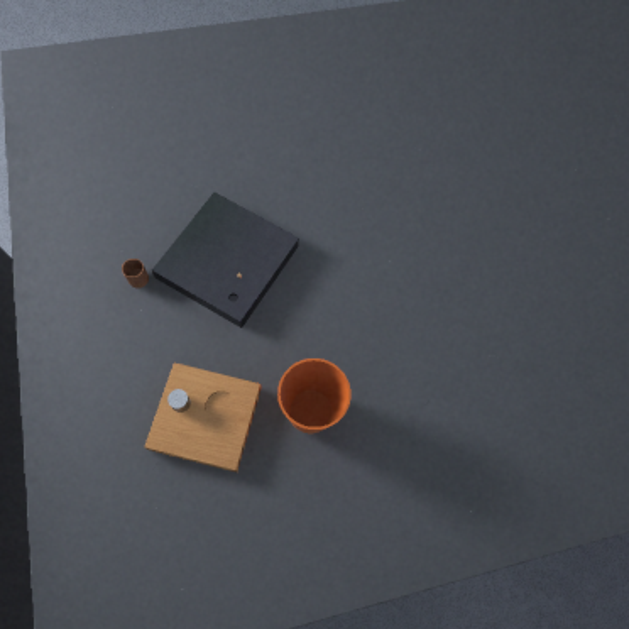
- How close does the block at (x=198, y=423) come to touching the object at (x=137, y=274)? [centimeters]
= 13.6
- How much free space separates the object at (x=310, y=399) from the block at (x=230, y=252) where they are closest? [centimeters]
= 12.0
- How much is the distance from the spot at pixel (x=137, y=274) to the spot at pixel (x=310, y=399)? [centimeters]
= 31.5
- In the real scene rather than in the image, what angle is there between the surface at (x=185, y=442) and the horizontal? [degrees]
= 0
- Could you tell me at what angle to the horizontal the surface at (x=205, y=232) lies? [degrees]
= 0
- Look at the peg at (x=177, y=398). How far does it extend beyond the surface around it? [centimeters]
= 2.5
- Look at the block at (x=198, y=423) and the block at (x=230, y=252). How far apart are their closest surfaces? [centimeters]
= 7.9
